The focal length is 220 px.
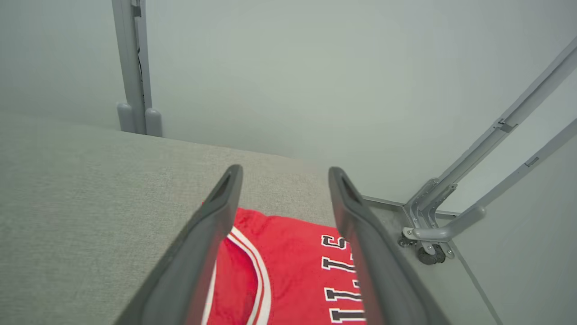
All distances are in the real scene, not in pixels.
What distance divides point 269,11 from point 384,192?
0.751m

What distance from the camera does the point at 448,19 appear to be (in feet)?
1.603

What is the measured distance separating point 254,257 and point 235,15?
47.5 cm

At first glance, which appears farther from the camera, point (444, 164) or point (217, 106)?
point (444, 164)

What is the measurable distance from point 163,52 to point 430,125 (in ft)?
2.506

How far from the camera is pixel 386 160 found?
77.1 centimetres

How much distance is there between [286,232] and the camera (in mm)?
260

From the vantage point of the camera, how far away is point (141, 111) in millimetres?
593

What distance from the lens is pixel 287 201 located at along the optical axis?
331mm

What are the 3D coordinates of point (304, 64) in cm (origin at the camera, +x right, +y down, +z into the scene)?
(4.0, -23.2, 53.8)

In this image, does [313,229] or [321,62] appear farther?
[321,62]

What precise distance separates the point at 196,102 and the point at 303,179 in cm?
38.3

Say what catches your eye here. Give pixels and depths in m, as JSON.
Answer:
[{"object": "folded garment", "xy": [288, 252], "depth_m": 0.242}]

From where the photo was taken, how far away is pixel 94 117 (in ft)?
1.919

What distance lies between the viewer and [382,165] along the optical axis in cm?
78.5

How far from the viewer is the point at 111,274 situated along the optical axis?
7.63 inches

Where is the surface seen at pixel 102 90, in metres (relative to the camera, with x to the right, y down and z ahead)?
(-0.465, -0.175, 0.541)

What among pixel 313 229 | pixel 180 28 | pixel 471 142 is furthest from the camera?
pixel 471 142
